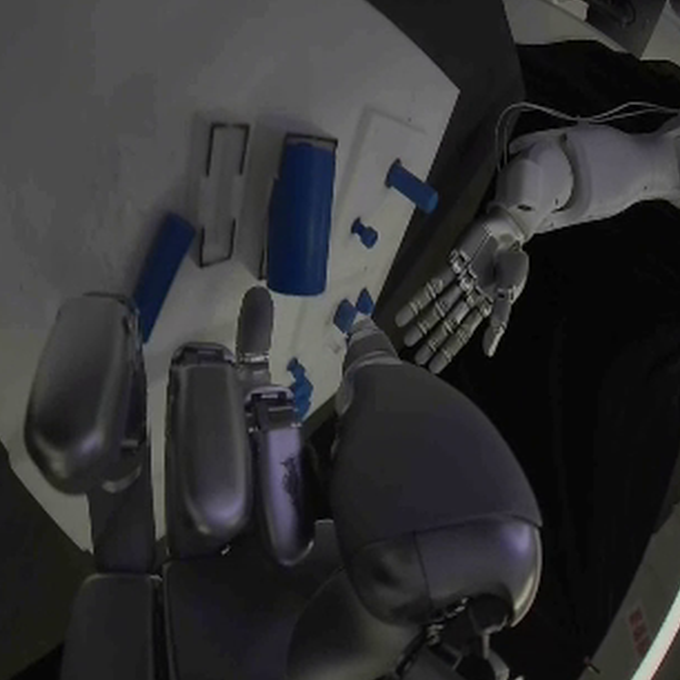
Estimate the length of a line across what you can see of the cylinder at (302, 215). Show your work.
Actual span ≈ 3.0 cm
Edge pixels: (270, 213), (330, 217)
Span in the image = √((330 - 270)² + (217 - 213)²) = 60 px
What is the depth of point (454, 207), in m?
0.451
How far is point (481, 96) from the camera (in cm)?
29.5
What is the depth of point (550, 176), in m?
0.295
